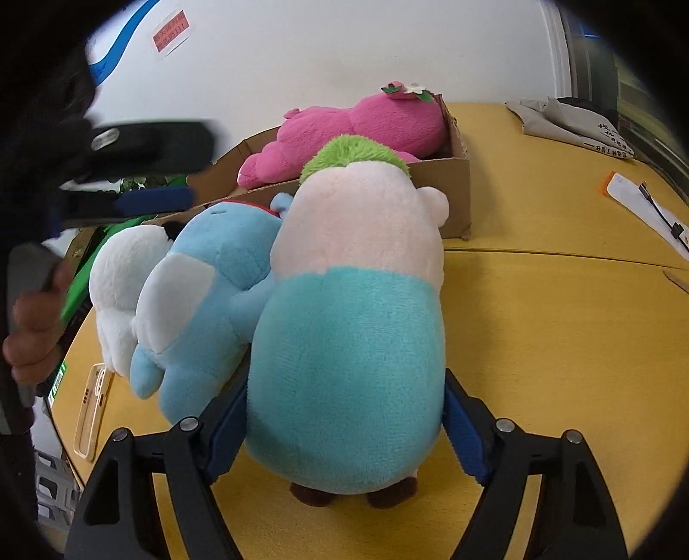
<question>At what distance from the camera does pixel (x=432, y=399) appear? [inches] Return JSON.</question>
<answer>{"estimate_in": 3.3}</answer>
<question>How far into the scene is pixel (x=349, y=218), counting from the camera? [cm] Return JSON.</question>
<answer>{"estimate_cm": 10.4}</answer>
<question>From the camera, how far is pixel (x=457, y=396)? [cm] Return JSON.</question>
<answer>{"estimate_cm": 8.5}</answer>
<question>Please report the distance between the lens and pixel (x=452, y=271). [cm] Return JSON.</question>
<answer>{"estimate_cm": 21.3}</answer>
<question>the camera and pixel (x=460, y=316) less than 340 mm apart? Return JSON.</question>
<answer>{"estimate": true}</answer>
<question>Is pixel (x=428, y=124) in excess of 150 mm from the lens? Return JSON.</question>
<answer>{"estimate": true}</answer>
